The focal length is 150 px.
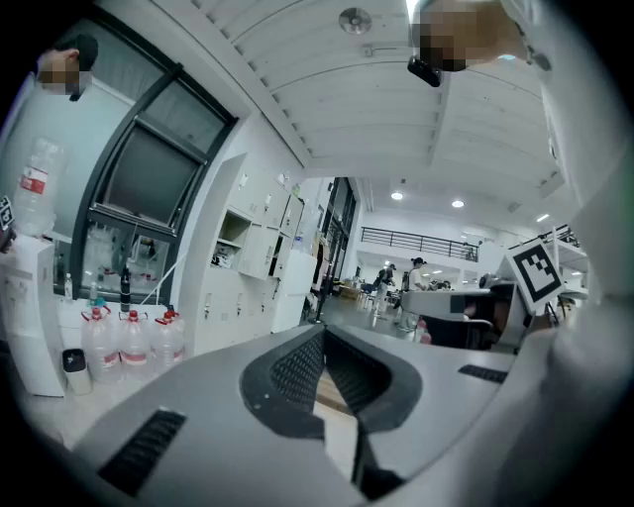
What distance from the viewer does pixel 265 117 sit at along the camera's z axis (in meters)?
1.413

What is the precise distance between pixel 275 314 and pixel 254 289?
513mm

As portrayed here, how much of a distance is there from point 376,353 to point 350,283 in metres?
4.778

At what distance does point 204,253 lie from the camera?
0.888 metres

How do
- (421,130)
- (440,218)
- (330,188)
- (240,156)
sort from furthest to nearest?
1. (440,218)
2. (330,188)
3. (421,130)
4. (240,156)

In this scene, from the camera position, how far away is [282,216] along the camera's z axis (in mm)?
1479

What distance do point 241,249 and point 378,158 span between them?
2123 mm

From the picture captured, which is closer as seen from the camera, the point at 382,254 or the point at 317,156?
the point at 317,156

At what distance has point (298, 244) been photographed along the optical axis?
5.777 ft

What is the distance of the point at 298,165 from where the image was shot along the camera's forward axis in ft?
7.256

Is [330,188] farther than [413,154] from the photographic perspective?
Yes

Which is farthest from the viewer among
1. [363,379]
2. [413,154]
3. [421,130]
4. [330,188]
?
[330,188]

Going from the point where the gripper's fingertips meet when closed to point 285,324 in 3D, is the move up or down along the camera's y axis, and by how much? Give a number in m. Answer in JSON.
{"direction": "down", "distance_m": 0.818}

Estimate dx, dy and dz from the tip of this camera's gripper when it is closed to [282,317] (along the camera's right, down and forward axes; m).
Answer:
(-0.423, 0.699, 1.527)

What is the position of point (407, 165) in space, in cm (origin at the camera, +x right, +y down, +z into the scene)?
(119.9, -117.5, 167.9)

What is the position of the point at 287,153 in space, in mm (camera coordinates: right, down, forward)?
(-450, -1449, 1935)

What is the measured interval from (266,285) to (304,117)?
2099 millimetres

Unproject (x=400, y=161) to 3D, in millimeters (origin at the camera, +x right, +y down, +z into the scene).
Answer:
(1128, -1254, 1724)

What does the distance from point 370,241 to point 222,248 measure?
4.972 meters

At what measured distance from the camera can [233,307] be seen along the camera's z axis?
108.4 cm

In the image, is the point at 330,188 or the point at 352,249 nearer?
the point at 330,188

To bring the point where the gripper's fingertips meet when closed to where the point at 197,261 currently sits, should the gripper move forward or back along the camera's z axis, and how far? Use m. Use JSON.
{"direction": "forward", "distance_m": 0.802}

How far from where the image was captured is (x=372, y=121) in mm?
1364

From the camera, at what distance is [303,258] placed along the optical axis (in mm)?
1799

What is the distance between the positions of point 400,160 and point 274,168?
1.716 m

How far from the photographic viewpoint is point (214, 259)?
1.050 metres

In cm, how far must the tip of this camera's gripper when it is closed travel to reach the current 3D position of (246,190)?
120.8
